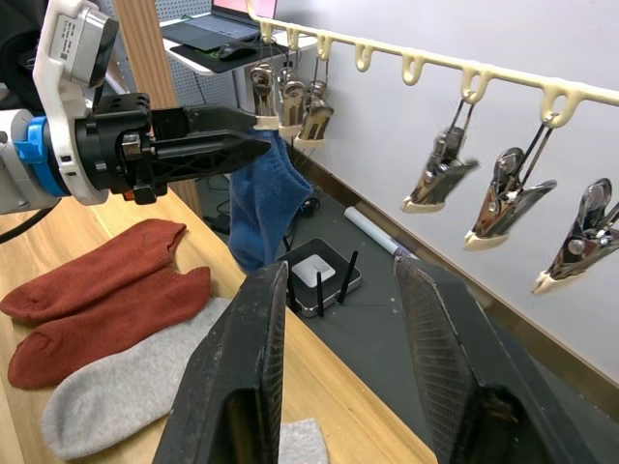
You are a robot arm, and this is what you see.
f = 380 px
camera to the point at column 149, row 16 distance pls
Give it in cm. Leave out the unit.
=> 48.9
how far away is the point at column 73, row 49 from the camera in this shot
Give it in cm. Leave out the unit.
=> 19.4
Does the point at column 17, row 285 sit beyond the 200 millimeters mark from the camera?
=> yes
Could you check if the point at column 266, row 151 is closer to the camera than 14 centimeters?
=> no
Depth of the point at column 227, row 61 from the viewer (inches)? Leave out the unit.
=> 41.1
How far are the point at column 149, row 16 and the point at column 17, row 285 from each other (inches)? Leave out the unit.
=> 14.5
